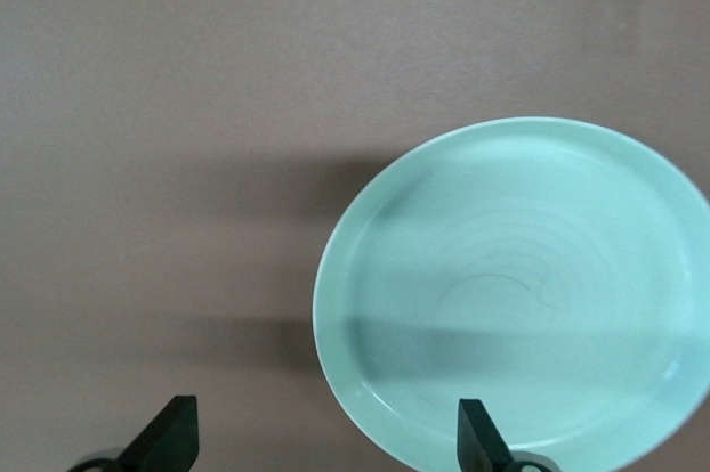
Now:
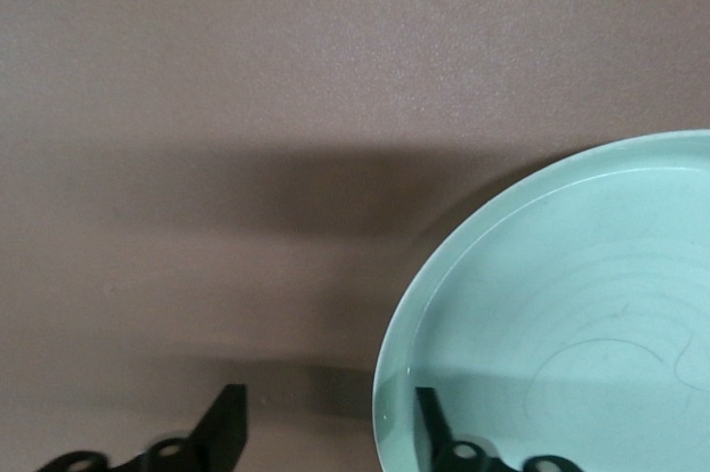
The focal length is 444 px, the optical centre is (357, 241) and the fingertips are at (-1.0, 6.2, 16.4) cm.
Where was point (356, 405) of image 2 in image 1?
[309, 350]
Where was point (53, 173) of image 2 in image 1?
[79, 172]
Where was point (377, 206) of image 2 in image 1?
[309, 193]
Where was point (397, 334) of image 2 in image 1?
[326, 288]
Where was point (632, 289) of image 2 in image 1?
[501, 235]
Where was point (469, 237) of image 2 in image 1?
[371, 205]
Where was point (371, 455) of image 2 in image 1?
[327, 386]
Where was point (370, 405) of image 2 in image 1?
[315, 348]
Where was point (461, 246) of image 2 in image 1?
[366, 213]
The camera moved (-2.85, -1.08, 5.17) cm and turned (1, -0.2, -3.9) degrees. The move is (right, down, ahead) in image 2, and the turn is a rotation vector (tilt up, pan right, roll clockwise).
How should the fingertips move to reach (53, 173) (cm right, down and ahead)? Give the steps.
In image 1: (79, 172)
Lens distortion: too large to triangulate
Depth by eye: about 16.0 cm
Right of the camera: about -11.1 cm
Down from the camera: about -2.5 cm
Offset = (right, down, depth) - fingertips = (-11.1, -2.5, 16.0) - (-1.0, 6.2, 16.4) = (-10.1, -8.7, -0.4) cm
Between the fingers? no
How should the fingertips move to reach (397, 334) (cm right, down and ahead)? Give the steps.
In image 1: (326, 288)
Lens distortion: small
Corrected for the turn = (326, 288) rotated by (-1, 0.2, 3.9) degrees = (324, 294)
Shift in x = 324 - 397 = -73 px
Pixels from centre = 324 - 357 = -33 px
Depth = (focal length * move right - pixels from centre * move ahead) / shift = (444 * (-2.85) - (-33) * 5.17) / (-73) = (-1265.4 - (-170.61)) / (-73) = -1094.79 / (-73) = 15.0 cm
Right of the camera = (x - centre x) * depth / focal length = (397 - 357) * 15.0 / 444 = 1.4 cm
Down from the camera = (y - centre y) * depth / focal length = (334 - 241) * 15.0 / 444 = 3.1 cm
Offset = (right, down, depth) - fingertips = (1.4, 3.1, 15.0) - (-1.0, 6.2, 16.4) = (2.4, -3.1, -1.4) cm
Between the fingers? no
